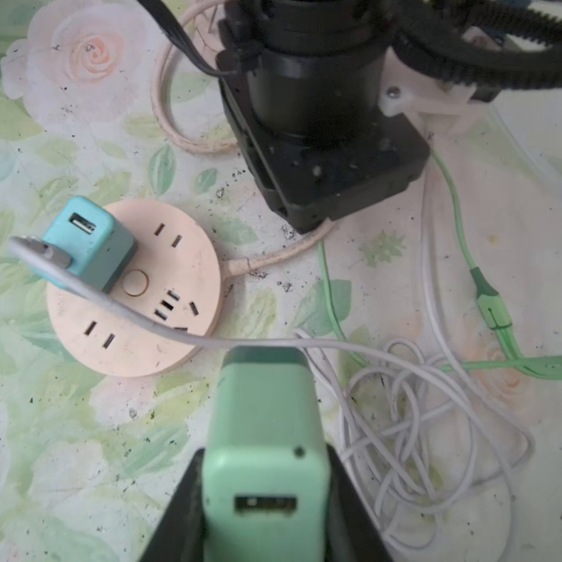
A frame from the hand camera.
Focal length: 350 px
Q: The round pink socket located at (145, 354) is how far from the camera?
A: Approx. 0.205 meters.
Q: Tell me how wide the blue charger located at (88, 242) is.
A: Approx. 0.043 meters.
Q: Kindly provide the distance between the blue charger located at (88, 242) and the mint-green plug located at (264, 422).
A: Approx. 0.141 meters.
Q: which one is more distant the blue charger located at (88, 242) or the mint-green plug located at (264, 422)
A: The blue charger.
